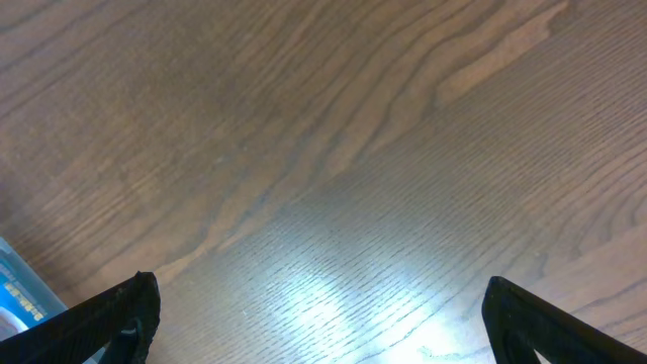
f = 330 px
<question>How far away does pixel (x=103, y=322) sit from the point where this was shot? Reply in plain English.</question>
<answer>In this image, the depth of pixel (x=103, y=322) is roughly 72 mm.</answer>
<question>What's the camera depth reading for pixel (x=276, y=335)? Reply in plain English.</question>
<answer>The camera is separated from pixel (x=276, y=335) by 306 mm.</answer>
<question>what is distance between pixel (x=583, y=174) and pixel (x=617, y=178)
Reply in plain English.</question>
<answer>Taking depth into account, pixel (x=583, y=174) and pixel (x=617, y=178) are 28 mm apart.</answer>
